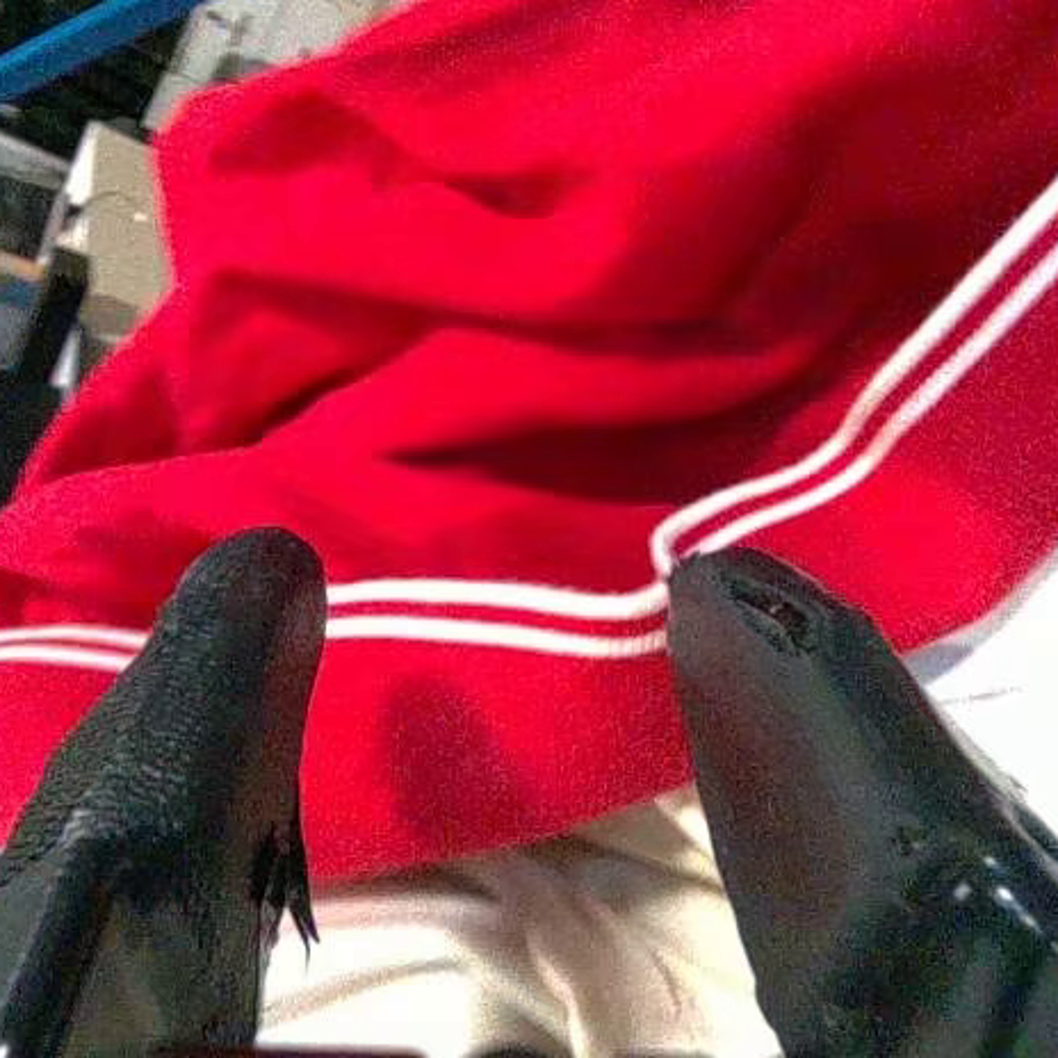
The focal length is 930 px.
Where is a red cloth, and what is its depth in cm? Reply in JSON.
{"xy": [541, 265], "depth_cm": 14.0}
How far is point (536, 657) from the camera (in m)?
0.144
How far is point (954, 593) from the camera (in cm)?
13.0
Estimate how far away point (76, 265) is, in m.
1.010
